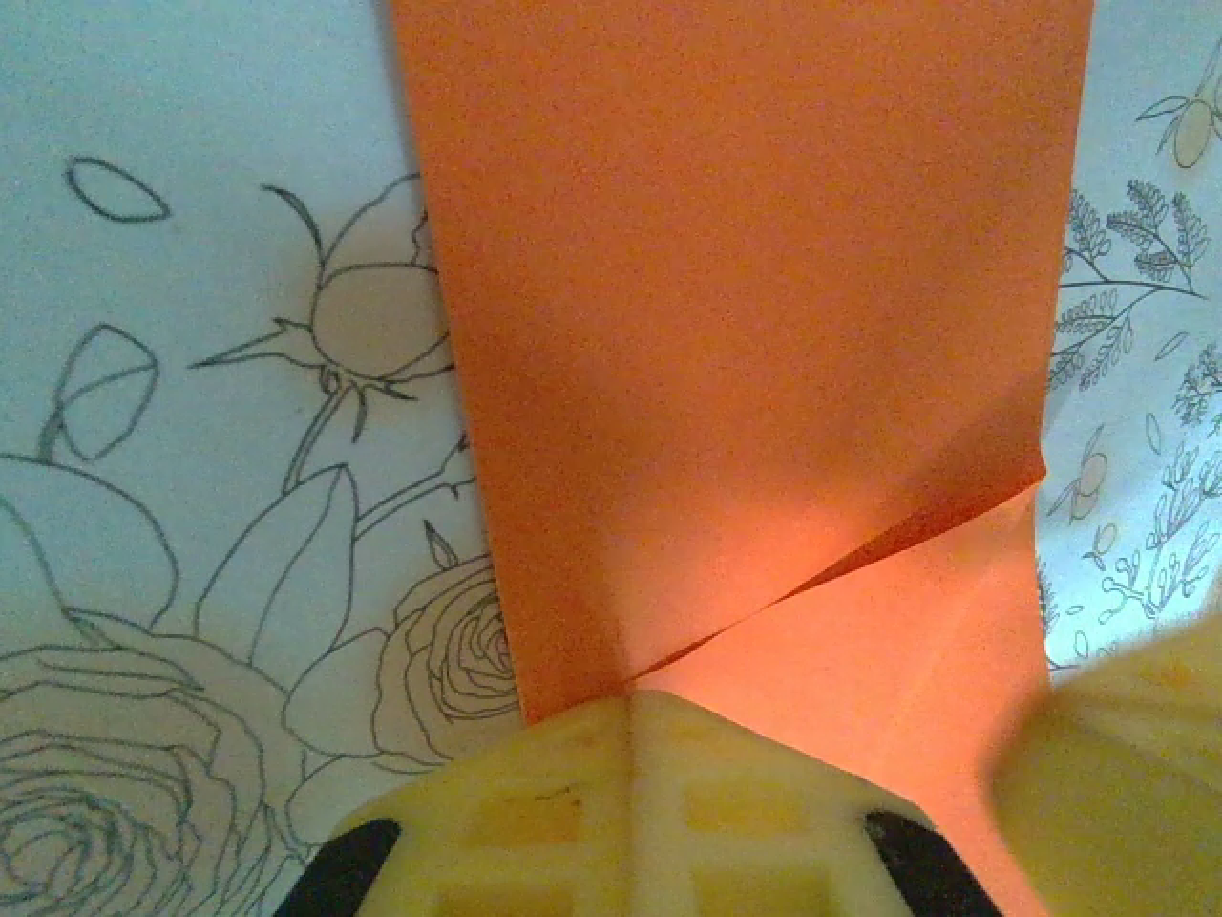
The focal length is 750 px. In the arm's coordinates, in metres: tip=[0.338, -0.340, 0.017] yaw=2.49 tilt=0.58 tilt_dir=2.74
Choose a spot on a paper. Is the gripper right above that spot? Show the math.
Paper: pixel (252, 635)
Going straight down, the gripper lands at: (628, 728)
Offset right in the image: about -0.039 m
Offset up in the image: about 0.027 m
Image right, in the arm's axes = (cos(yaw), sin(yaw)) = (cos(2.49), sin(2.49)) = (-0.795, 0.606)
Image up, in the arm's axes = (-sin(yaw), cos(yaw)) = (-0.606, -0.795)
Move = offset right * image right + offset up * image up = -0.039 * (-0.795, 0.606) + 0.027 * (-0.606, -0.795) = (0.015, -0.045) m
Target = tip + move = (0.338, -0.340) + (0.015, -0.045) = (0.353, -0.385) m
Length of the move = sqrt(0.015^2 + (-0.045)^2) = 0.047 m
Lined up (within 0.02 m)? 0.047 >= 0.02, so no
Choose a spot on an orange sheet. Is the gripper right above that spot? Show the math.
Orange sheet: pixel (749, 234)
Going straight down, the gripper lands at: (628, 728)
Offset right in the image: about 0.016 m
Offset up in the image: about 0.060 m
Image right, in the arm's axes = (cos(yaw), sin(yaw)) = (cos(2.49), sin(2.49)) = (-0.795, 0.606)
Image up, in the arm's axes = (-sin(yaw), cos(yaw)) = (-0.606, -0.795)
Move = offset right * image right + offset up * image up = 0.016 * (-0.795, 0.606) + 0.060 * (-0.606, -0.795) = (-0.049, -0.038) m
Target = tip + move = (0.338, -0.340) + (-0.049, -0.038) = (0.289, -0.378) m
Length of the move = sqrt((-0.049)^2 + (-0.038)^2) = 0.062 m
Lined up (within 0.02 m)? 0.062 >= 0.02, so no
